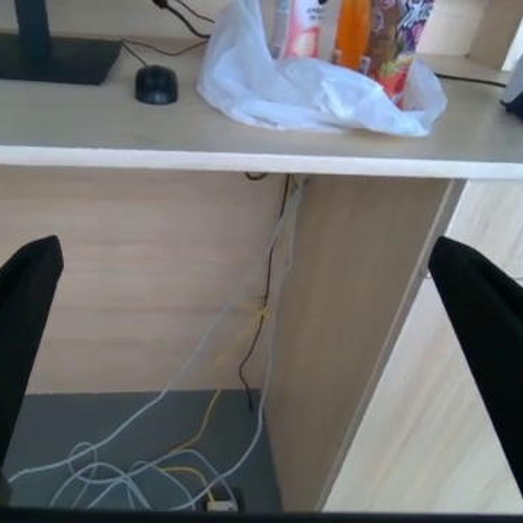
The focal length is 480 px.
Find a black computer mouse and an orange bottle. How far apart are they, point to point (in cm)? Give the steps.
Black computer mouse: pixel (154, 82), depth ≈ 56.6 cm
Orange bottle: pixel (349, 29), depth ≈ 60.2 cm
Offset across the image ≈ 25.4 cm
Depth offset = 60.2 − 56.6 = 3.6 cm
Total distance = √(offset across the image² + depth offset²) = √(25.4² + 3.6²) = 25.7 cm
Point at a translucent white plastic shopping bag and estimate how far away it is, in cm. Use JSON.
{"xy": [297, 93], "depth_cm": 50.0}
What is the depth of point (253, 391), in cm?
140.1
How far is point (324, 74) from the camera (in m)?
0.468
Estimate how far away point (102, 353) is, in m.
1.301
